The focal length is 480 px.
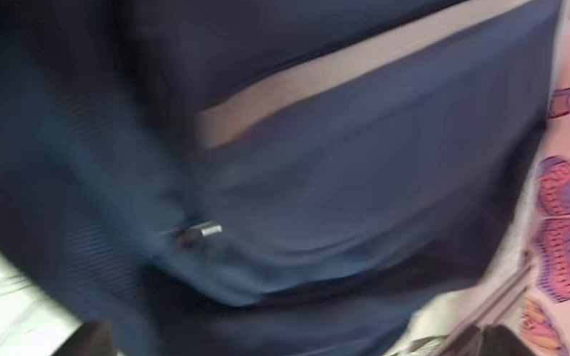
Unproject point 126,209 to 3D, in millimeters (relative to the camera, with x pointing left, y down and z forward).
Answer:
(40, 6, 126)

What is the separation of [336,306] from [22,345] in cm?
10.3

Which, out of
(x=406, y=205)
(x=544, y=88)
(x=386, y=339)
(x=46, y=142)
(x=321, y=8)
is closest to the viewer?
(x=46, y=142)

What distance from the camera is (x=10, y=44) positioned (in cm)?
10.2

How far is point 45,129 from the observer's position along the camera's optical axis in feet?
0.363

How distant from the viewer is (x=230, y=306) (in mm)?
157

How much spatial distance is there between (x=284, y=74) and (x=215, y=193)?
0.112 feet

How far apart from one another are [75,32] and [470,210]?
18.2 cm

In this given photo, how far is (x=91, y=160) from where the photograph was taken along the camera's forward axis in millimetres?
118

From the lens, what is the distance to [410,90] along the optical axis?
16.7 centimetres

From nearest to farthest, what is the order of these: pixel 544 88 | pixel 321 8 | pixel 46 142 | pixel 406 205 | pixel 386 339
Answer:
pixel 46 142 → pixel 321 8 → pixel 406 205 → pixel 386 339 → pixel 544 88

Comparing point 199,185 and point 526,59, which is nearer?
point 199,185

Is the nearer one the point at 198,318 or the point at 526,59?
the point at 198,318

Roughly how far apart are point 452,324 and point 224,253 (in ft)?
1.368

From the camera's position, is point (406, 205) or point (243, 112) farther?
point (406, 205)

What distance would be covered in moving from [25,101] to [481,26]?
16.5cm

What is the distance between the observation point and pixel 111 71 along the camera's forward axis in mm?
106

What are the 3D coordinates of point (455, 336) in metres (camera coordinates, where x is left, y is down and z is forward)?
(-0.172, 0.144, 0.519)

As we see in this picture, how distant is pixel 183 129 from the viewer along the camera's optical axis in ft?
0.373

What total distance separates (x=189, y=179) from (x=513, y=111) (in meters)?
0.163

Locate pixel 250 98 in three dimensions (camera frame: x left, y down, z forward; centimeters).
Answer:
(0.9, -1.9, 12.2)

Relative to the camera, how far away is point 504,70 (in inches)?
8.24

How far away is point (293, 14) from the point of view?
0.127 m
